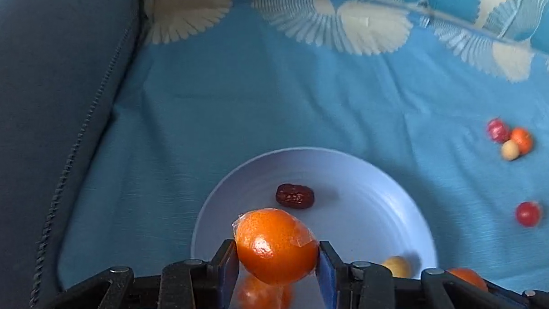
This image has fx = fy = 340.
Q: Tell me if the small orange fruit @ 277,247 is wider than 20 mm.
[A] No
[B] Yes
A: B
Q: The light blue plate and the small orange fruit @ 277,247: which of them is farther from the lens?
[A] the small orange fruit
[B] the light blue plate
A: B
